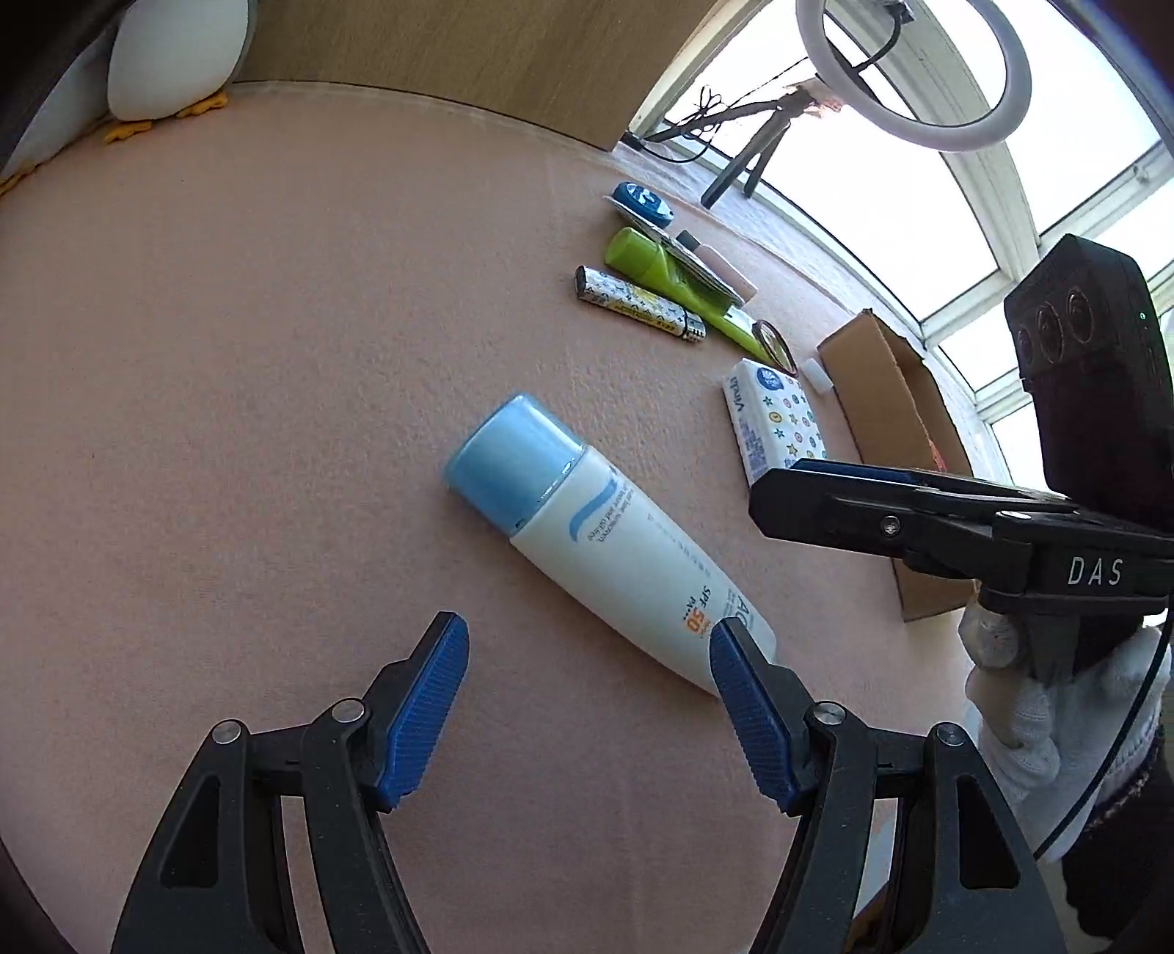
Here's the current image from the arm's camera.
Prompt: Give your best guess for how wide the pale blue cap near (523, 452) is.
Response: about 3.9 cm

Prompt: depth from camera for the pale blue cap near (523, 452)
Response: about 13.5 cm

